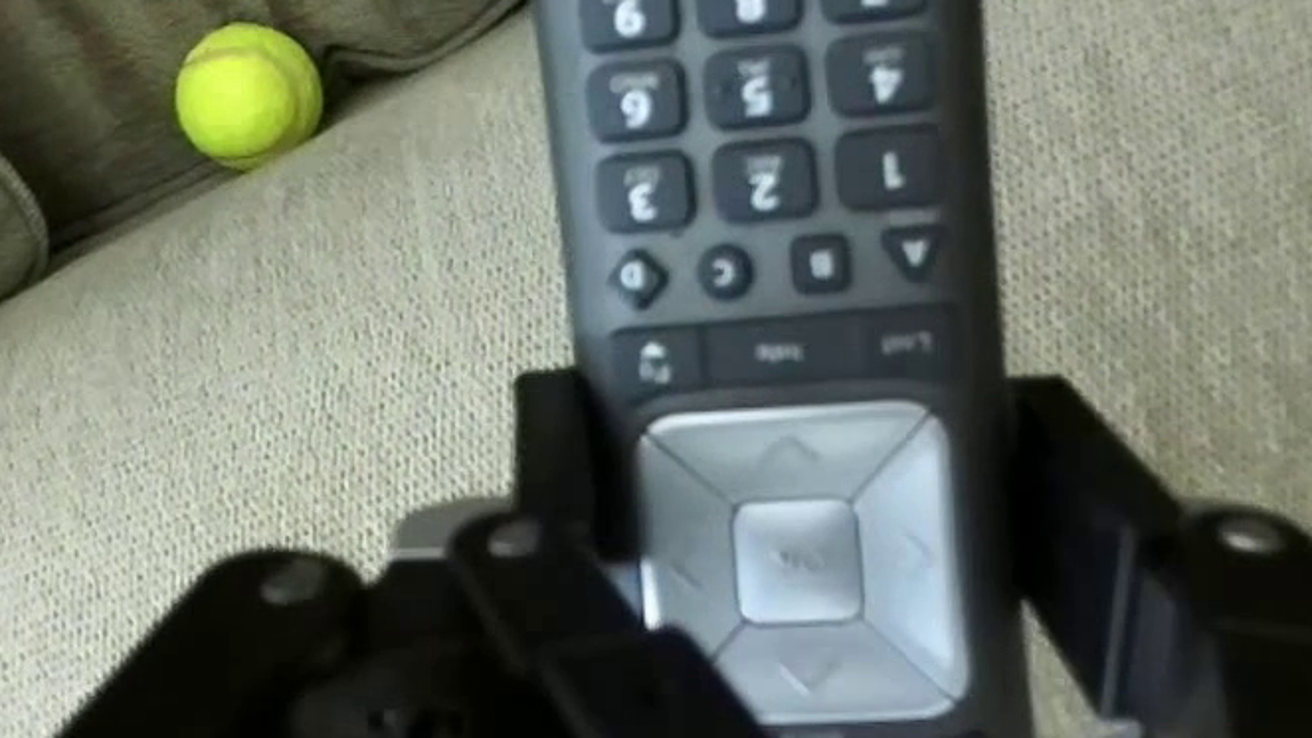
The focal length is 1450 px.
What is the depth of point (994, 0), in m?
0.41
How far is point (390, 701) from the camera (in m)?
0.12
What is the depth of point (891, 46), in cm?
14.4
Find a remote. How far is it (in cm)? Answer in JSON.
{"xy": [754, 52], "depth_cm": 14.6}
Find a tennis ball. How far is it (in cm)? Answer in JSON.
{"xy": [248, 93], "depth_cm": 61.9}
